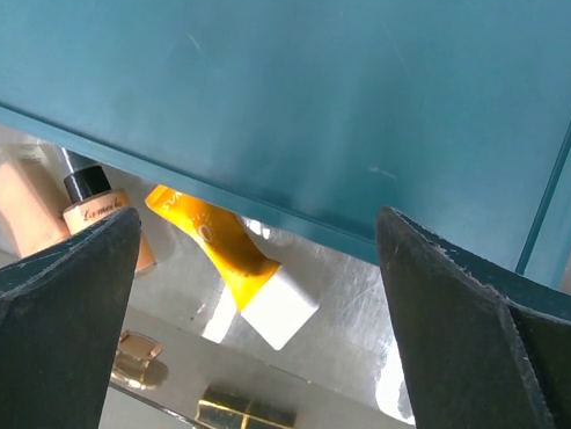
Prompt: Which way, right or left, would the tan bottle seen at (95, 206) travel in the picture if someone kicked it straight at the orange-white tube seen at (228, 261)?
Response: right

Prompt: Which direction, right or left, would a camera pan that heads toward the tan bottle seen at (95, 206)?
Response: left

